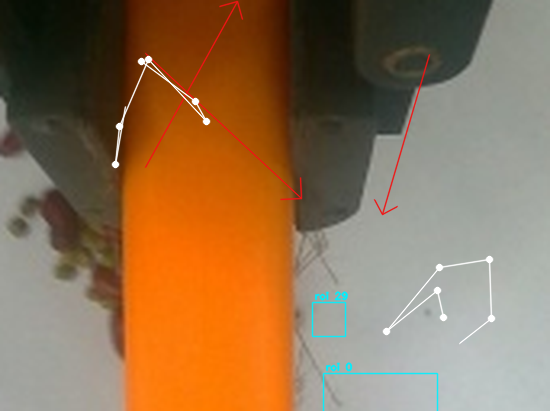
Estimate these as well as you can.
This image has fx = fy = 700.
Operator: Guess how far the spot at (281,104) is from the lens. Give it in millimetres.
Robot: Approximately 86 mm
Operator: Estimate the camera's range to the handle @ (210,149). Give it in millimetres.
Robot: Approximately 84 mm
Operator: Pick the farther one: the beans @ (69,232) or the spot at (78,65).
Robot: The beans @ (69,232)
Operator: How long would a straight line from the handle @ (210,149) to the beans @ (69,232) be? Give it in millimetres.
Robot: Approximately 104 mm
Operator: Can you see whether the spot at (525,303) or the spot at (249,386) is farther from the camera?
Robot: The spot at (525,303)
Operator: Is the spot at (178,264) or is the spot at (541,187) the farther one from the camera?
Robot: The spot at (541,187)
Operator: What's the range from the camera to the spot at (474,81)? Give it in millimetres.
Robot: Approximately 188 mm
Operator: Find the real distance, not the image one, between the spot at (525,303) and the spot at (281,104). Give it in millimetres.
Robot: Approximately 137 mm
